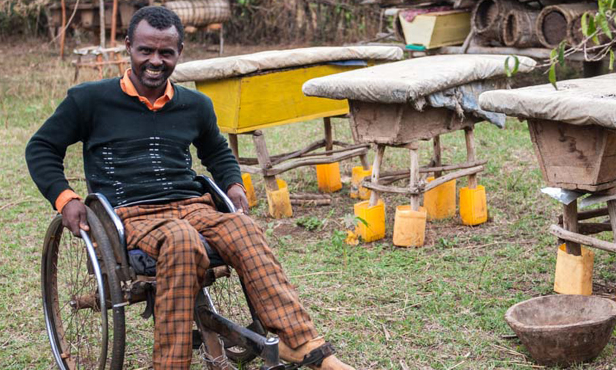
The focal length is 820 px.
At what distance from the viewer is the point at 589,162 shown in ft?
12.3

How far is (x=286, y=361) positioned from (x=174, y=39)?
1351 millimetres

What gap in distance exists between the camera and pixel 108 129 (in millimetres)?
3274

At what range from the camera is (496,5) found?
8808 mm

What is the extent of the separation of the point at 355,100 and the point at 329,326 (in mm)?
1669

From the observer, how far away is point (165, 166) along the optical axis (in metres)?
3.35

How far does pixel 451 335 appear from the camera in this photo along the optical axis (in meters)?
3.85

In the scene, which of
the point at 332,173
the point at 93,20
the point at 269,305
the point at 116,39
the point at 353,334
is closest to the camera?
the point at 269,305

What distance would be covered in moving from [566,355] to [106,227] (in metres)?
1.93

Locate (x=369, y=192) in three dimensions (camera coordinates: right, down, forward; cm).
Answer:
(46, 6, 622)

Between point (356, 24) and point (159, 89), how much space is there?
34.2 ft

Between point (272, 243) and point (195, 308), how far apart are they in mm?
2098

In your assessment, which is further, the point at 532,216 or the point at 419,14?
the point at 419,14

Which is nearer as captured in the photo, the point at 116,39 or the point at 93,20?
the point at 93,20

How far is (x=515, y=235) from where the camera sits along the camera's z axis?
17.2 feet

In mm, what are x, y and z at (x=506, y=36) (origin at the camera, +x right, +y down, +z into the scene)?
(2126, -1592, 8832)

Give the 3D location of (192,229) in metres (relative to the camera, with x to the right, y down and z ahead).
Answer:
(-0.42, 0.16, 3.00)

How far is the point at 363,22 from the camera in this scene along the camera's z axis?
13359 mm

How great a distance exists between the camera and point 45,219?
5859 mm

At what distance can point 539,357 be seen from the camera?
3.45 meters

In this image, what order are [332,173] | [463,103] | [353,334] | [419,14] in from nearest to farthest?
[353,334] → [463,103] → [332,173] → [419,14]

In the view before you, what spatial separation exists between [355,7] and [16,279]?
9.68 m

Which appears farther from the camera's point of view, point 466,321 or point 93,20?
point 93,20
